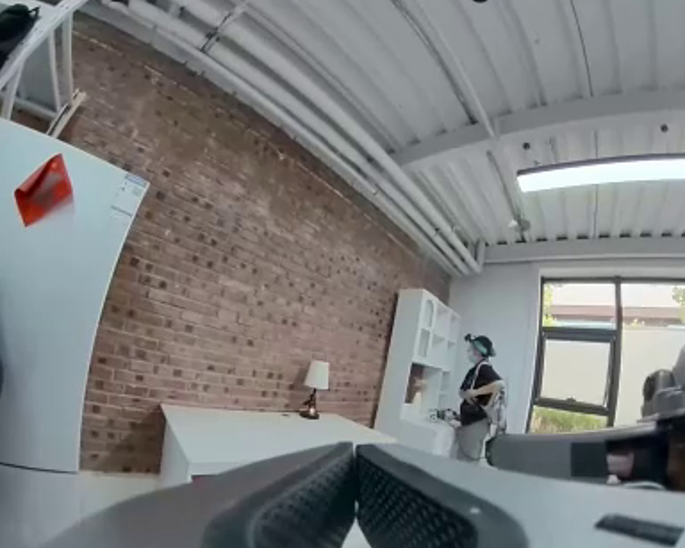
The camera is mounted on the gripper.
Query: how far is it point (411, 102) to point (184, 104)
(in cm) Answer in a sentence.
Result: Measured point to point, point (411, 102) and point (184, 104) are 143.7 cm apart.
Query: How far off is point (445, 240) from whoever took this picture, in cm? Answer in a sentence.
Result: The range from the camera to point (445, 240) is 280.2 cm.
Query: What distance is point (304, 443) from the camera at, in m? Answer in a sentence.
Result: Point (304, 443) lies at roughly 1.078 m from the camera.
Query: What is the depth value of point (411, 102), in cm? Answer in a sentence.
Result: The depth of point (411, 102) is 175.3 cm.
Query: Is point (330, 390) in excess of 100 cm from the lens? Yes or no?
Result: yes
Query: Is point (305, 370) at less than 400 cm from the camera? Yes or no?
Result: yes
